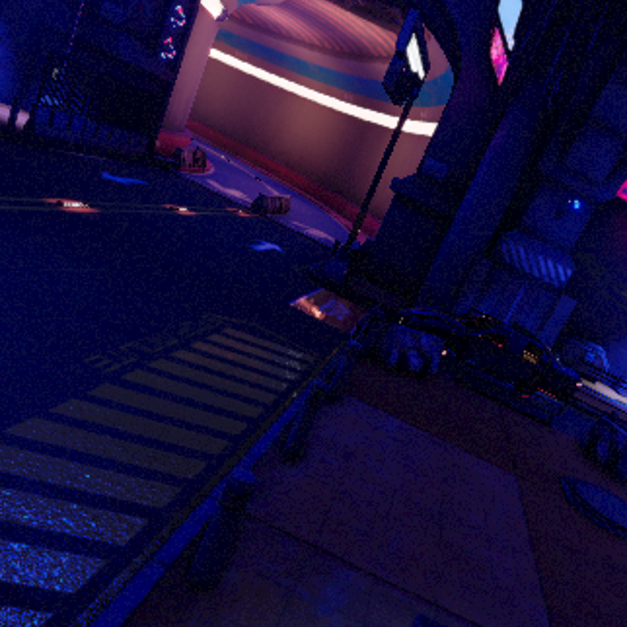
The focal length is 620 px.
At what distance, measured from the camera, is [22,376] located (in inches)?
301

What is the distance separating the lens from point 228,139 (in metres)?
67.4

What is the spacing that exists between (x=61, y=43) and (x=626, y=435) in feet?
85.5

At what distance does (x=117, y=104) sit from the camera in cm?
2863

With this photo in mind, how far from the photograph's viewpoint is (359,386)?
11.7 metres

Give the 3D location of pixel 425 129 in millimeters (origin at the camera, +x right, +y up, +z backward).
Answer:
(8003, 12410, -44468)

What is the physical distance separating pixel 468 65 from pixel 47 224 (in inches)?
684

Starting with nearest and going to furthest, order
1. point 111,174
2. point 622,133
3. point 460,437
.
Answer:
point 460,437
point 622,133
point 111,174

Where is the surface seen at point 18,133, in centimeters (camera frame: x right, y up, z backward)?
(-945, 566, -2242)

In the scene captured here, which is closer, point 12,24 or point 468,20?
point 468,20

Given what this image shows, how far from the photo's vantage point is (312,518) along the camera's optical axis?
6652 millimetres

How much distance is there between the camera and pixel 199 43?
36.2 meters

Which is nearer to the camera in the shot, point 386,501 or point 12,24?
point 386,501

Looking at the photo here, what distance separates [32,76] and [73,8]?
125 inches

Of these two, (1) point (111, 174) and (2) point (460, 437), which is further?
(1) point (111, 174)

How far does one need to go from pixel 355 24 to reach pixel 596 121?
26.6 metres

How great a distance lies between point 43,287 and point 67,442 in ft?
15.4

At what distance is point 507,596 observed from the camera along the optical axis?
660cm

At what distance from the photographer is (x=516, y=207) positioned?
982 inches

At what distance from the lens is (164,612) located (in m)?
4.62

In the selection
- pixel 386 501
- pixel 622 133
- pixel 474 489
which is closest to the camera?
pixel 386 501

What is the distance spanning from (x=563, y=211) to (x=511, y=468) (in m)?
13.7

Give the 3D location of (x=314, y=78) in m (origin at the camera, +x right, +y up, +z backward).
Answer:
(0.53, 20.81, -60.14)
